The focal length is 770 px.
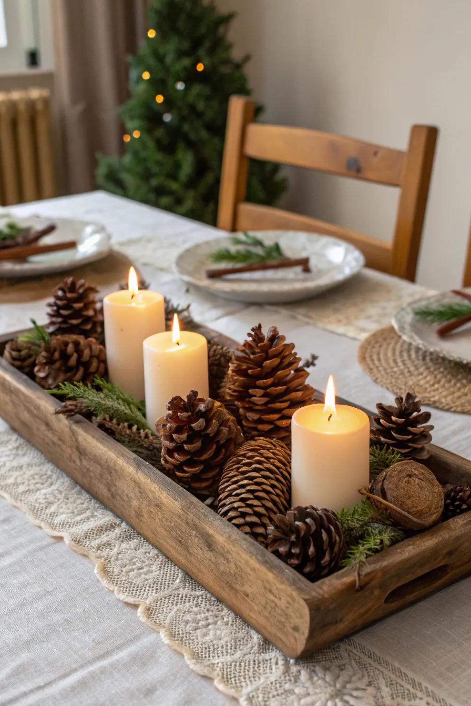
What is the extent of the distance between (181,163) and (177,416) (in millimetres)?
2252

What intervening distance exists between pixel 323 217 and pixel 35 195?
1196 millimetres

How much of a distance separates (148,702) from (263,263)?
845mm

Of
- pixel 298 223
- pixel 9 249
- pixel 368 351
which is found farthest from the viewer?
pixel 298 223

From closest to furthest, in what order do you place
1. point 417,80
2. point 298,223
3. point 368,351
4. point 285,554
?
point 285,554 < point 368,351 < point 298,223 < point 417,80

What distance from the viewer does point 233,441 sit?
25.0 inches

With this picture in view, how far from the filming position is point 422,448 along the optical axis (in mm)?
627

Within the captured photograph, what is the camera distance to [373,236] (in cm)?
297

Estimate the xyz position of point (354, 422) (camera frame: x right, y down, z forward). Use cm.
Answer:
(9, 5, 57)

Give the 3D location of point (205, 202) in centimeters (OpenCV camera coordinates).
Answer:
(-11, -56, 285)

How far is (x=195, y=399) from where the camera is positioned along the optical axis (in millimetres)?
619

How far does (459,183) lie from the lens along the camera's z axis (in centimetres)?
255

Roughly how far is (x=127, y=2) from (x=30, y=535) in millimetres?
2969

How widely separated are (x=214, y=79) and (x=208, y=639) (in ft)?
8.13

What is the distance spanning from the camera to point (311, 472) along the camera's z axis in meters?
0.57

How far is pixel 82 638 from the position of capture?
1.79 feet

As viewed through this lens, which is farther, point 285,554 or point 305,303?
point 305,303

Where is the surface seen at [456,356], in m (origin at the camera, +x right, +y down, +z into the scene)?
(0.26, 0.00, 0.90)

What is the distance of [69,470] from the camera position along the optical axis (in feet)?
2.39

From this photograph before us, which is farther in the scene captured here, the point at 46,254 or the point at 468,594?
the point at 46,254

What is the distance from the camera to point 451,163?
8.39 ft

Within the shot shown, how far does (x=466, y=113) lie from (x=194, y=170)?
942mm

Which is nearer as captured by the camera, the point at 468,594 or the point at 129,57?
the point at 468,594
